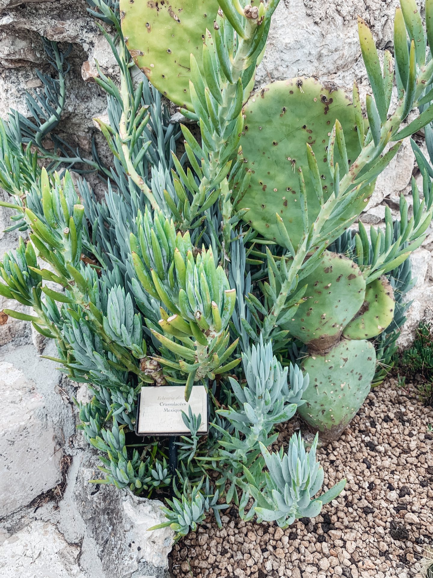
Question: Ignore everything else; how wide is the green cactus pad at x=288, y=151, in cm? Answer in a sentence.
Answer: For the green cactus pad at x=288, y=151, the width is 26.8 centimetres.

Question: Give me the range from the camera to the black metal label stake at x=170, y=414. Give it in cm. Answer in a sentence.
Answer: From the lens, the black metal label stake at x=170, y=414 is about 84.4 centimetres away.

